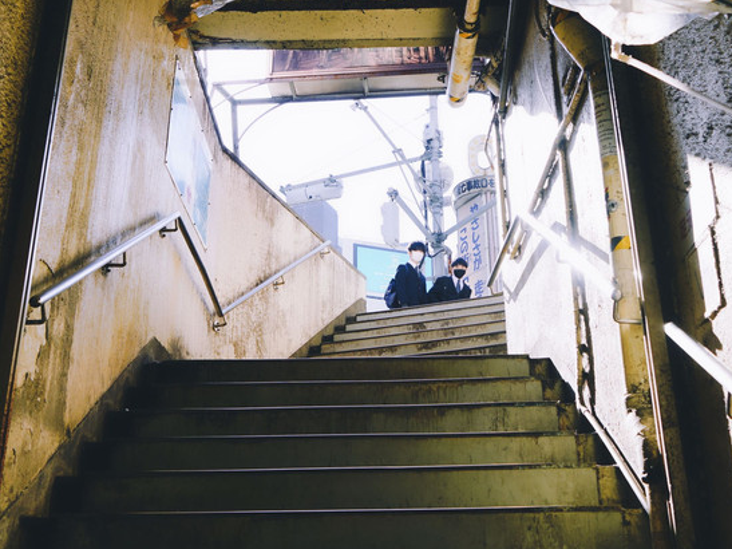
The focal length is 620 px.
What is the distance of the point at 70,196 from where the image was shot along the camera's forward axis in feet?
8.17

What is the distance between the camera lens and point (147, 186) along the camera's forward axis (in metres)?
3.47

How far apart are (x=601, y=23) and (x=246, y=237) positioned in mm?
4469

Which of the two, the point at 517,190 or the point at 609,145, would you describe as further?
the point at 517,190

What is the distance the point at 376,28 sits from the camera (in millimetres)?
4825

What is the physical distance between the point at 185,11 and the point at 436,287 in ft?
15.8

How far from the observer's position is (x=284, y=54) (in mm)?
6529

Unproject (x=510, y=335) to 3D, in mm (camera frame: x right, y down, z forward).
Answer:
(1099, 458, 4720)

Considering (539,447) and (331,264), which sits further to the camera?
(331,264)

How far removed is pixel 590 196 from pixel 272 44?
318 cm

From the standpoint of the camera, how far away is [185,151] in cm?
421

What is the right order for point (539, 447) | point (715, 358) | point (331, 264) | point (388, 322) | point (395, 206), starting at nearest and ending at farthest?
point (715, 358) < point (539, 447) < point (388, 322) < point (331, 264) < point (395, 206)

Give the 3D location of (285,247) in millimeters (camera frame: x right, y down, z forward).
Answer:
(-860, -300, 6535)

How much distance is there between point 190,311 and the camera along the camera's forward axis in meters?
4.32

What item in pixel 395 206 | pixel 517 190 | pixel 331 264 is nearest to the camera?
pixel 517 190

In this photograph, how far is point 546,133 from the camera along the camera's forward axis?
3492mm

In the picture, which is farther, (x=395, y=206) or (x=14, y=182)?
(x=395, y=206)

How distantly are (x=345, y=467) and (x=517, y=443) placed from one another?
74 centimetres

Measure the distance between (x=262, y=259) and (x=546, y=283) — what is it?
10.2 ft

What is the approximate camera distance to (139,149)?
132 inches

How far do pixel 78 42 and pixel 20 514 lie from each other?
6.04 ft

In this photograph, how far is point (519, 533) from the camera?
2159 mm

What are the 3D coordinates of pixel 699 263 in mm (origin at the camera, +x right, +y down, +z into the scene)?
(1019, -37, 1895)
